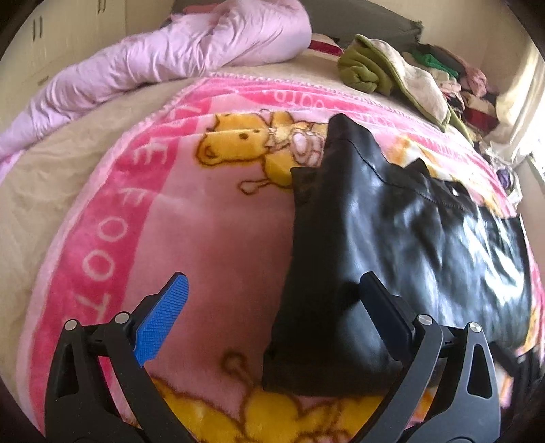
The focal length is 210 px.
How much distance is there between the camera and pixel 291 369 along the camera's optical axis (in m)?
0.100

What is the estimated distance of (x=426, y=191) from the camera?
0.623ft

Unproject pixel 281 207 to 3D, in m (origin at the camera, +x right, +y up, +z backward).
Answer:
(0.010, 0.010, -0.208)

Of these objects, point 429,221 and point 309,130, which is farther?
point 309,130

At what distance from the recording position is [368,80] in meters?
0.558

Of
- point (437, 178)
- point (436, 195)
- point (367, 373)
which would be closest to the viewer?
point (367, 373)

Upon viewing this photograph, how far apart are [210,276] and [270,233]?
0.064m

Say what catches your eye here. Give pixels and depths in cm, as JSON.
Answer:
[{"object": "pink cartoon blanket", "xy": [211, 239], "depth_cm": 17.5}, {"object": "black leather garment", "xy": [392, 245], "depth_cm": 14.2}]

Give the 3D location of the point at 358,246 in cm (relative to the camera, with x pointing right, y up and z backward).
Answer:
(5.6, -1.9, -12.7)

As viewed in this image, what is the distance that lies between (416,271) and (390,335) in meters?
0.089

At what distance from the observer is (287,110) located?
32.9cm

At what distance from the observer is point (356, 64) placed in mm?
547

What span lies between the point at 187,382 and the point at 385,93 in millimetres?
893

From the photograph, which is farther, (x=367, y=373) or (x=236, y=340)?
(x=236, y=340)

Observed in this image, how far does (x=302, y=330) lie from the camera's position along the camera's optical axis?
10.8cm

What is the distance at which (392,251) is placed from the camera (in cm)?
14.0

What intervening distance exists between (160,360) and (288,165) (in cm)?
23.8

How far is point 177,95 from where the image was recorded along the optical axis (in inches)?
13.97
